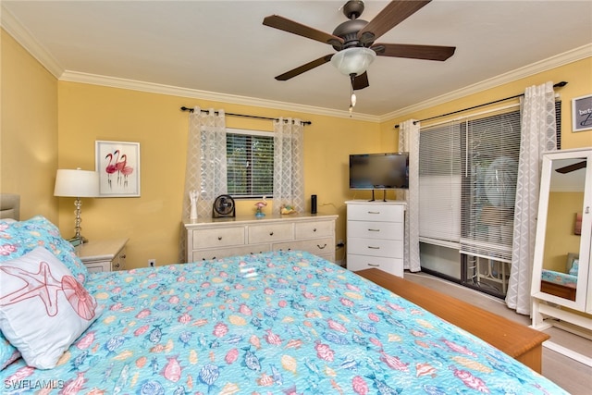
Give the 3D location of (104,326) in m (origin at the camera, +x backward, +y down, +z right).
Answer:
(-1.10, 0.55, -0.82)

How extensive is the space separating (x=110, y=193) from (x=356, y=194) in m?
3.40

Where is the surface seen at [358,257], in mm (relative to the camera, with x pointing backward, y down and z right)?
(-3605, 842, 874)

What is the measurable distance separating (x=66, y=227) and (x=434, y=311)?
3.47 m

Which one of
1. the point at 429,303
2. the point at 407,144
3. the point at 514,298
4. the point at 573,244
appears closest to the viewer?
the point at 429,303

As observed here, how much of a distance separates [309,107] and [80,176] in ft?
9.39

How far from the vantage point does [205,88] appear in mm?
3111

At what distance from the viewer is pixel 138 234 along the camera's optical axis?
9.75 feet

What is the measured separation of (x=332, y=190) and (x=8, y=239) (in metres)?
3.54

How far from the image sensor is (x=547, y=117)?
2457mm

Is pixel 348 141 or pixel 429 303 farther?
pixel 348 141

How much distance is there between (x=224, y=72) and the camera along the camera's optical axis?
268 centimetres

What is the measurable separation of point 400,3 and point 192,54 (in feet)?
6.09

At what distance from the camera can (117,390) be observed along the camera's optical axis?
2.43 ft

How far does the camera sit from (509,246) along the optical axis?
2.83 meters

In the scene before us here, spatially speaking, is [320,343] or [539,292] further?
[539,292]

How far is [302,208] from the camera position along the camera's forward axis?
149 inches

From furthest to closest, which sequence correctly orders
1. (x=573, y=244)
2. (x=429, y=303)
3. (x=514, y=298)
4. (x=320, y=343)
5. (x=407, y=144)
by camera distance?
(x=407, y=144)
(x=514, y=298)
(x=573, y=244)
(x=429, y=303)
(x=320, y=343)

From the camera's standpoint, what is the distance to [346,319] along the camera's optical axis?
45.3 inches

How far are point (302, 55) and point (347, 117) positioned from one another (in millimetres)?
1994

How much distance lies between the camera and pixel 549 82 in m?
2.44

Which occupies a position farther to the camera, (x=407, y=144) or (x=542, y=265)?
(x=407, y=144)

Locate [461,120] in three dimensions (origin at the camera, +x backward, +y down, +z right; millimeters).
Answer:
(-3289, -980, 2108)
